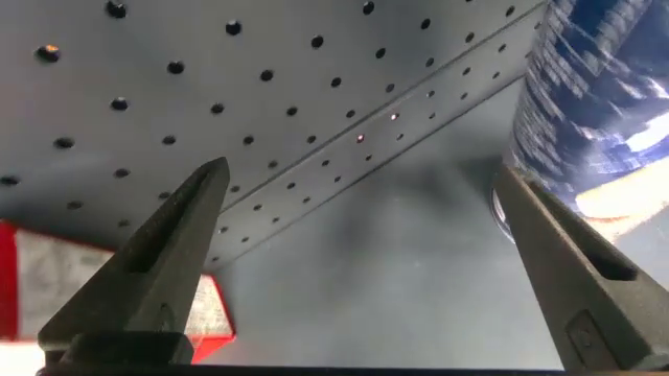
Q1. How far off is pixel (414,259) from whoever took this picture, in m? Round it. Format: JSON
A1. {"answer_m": 0.21}

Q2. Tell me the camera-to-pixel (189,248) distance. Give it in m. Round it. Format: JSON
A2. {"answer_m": 0.10}

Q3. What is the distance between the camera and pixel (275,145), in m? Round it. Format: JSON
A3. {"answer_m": 0.17}

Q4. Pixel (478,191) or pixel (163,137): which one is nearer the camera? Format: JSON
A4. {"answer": "pixel (163,137)"}

